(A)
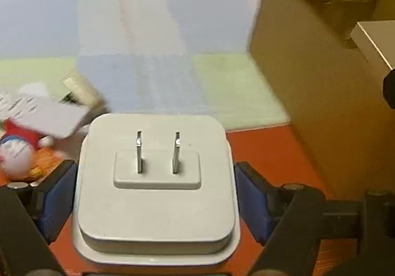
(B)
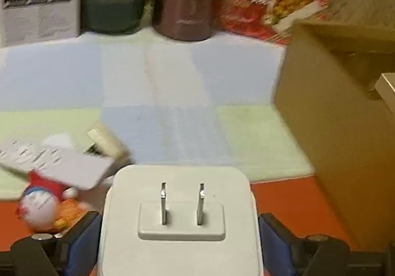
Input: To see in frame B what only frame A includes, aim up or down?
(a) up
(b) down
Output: b
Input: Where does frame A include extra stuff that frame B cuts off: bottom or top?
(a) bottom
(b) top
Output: a
